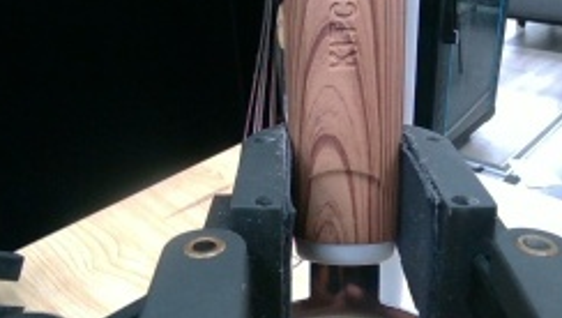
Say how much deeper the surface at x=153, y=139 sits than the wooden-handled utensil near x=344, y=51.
127 cm.
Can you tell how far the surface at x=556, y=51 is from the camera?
294 cm.
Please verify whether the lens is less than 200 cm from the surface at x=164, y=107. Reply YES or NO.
YES.
